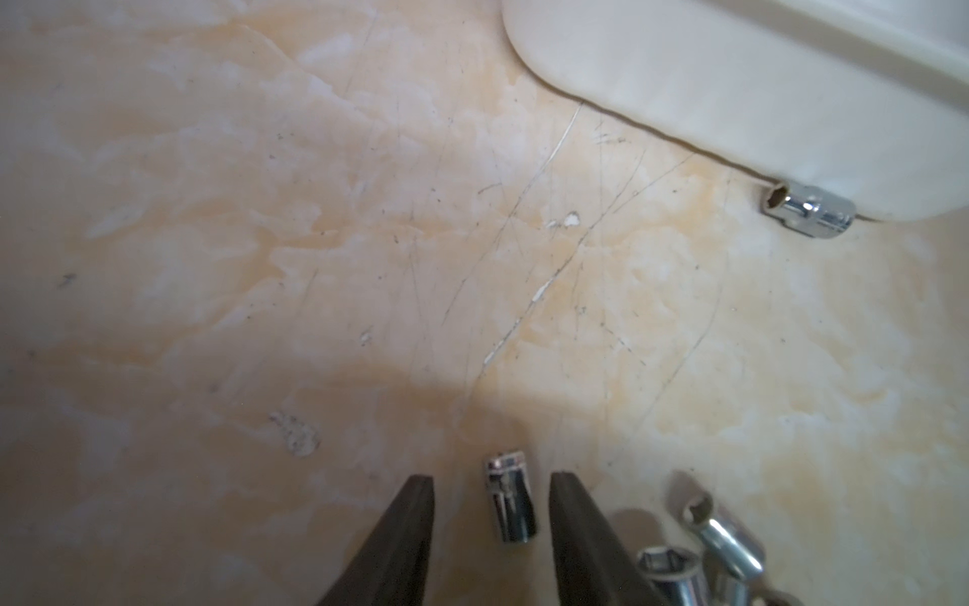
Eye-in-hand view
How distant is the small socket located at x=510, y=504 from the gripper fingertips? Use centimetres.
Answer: About 0.8 centimetres.
